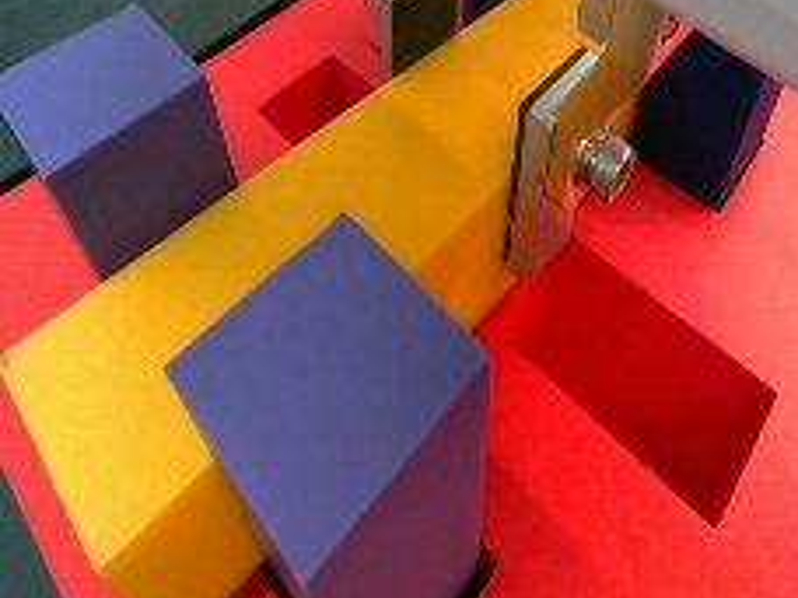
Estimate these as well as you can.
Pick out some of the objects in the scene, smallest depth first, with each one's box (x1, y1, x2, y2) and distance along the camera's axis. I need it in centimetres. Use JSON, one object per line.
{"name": "purple block", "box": [0, 7, 234, 276], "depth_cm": 9.5}
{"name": "dark blue block", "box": [630, 31, 780, 210], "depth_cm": 14.8}

